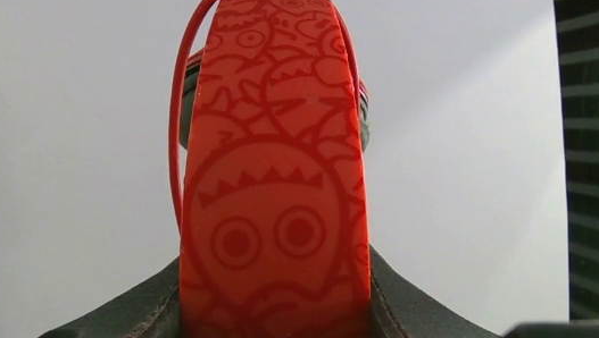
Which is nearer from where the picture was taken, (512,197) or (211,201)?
(211,201)

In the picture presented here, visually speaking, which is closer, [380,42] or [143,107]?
[143,107]

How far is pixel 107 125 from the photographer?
27.76 inches

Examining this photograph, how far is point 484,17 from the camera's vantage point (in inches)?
31.01

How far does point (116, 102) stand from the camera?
70.6 cm

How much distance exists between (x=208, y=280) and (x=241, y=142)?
1.15 inches

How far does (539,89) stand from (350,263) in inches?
32.36

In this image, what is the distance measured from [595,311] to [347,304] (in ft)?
8.56

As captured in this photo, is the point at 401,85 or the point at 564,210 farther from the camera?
the point at 564,210

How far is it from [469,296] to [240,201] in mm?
796

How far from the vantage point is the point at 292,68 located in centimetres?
11.4

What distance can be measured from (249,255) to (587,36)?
2.52 m

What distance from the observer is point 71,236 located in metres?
0.70

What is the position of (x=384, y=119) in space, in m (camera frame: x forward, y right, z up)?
(0.771, 0.134, 0.077)

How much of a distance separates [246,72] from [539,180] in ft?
2.68

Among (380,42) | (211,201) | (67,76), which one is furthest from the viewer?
(380,42)

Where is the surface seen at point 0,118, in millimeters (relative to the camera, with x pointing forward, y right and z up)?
(676, -408, 69)

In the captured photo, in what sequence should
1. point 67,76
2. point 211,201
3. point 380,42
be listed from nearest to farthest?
point 211,201
point 67,76
point 380,42

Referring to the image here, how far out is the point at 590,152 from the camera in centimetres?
218.2

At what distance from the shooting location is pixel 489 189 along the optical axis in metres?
0.80

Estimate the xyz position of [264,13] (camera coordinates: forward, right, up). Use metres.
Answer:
(0.128, -0.009, 0.040)

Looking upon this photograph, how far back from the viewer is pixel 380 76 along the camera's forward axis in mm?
766

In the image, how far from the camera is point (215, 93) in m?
0.11
